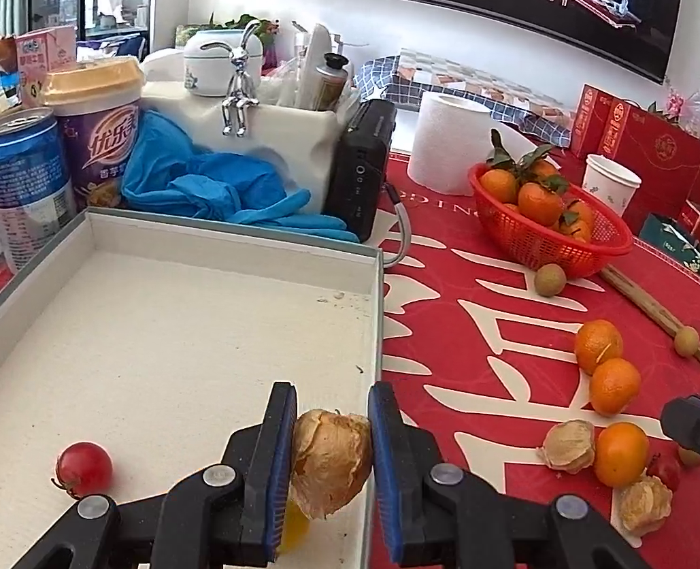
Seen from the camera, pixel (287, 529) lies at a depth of 12.4 centimetres.
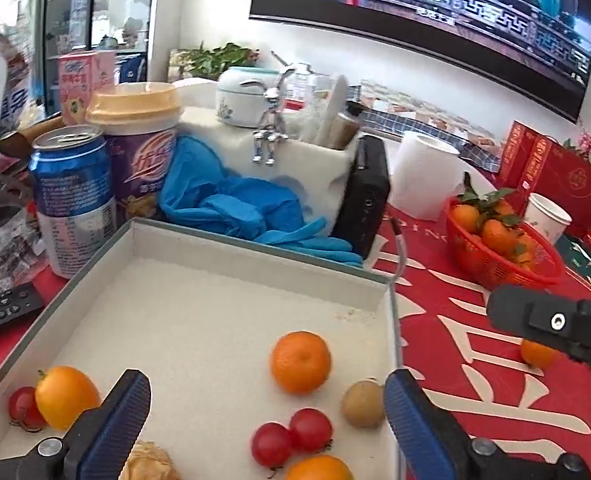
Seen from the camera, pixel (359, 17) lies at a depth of 150.3 centimetres.
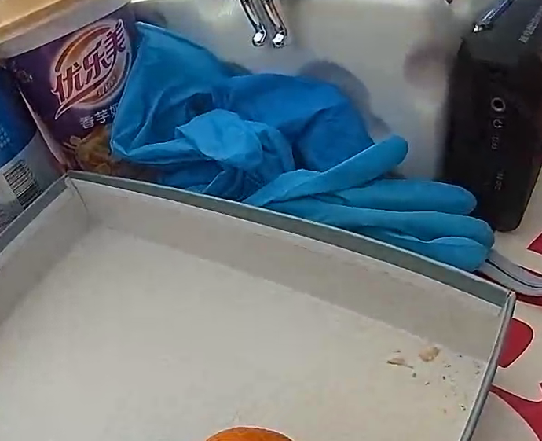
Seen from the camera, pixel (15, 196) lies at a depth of 21.8 centimetres.
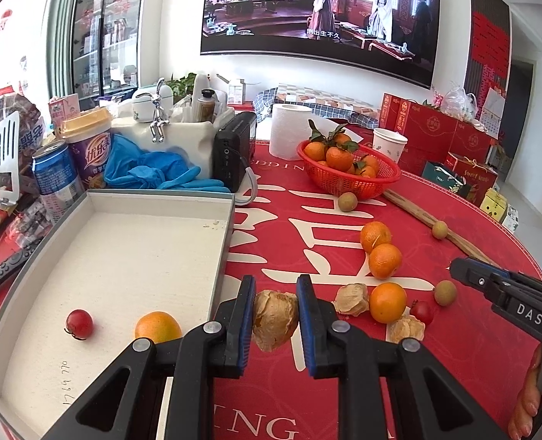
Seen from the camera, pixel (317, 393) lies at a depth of 12.8 centimetres.
